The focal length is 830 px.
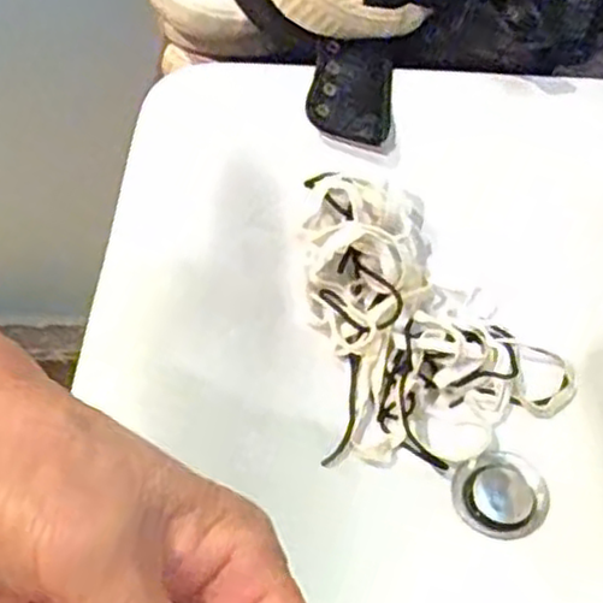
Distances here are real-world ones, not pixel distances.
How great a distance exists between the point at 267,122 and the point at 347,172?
6.2cm

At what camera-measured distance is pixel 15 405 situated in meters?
0.217

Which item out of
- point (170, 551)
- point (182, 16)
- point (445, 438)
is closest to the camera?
point (170, 551)

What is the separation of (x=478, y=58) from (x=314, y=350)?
9.34 inches

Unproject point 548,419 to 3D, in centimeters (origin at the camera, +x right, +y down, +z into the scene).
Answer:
(16.5, 7.9, 53.9)

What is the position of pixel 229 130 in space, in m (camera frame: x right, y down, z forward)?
(-0.046, -0.113, 0.571)

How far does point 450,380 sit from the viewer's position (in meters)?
0.532

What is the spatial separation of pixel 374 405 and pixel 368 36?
0.252 meters

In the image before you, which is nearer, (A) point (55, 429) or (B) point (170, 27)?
(A) point (55, 429)

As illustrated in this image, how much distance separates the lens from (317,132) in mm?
567

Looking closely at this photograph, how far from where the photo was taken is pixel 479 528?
497 mm

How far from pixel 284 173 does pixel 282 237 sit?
0.044 meters

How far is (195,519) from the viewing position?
206 millimetres

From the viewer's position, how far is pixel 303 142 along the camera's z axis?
0.566 metres

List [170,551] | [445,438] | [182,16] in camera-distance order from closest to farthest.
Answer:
[170,551] → [445,438] → [182,16]

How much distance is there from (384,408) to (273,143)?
0.190 meters

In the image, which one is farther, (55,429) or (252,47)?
(252,47)

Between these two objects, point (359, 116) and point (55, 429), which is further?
point (359, 116)

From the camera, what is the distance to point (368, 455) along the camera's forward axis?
49.9cm

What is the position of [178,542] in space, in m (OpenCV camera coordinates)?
(-0.029, 0.058, 0.202)

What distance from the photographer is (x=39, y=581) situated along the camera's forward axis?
0.626 feet

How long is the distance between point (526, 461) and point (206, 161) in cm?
28.8

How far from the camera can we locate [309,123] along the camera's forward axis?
0.567 metres
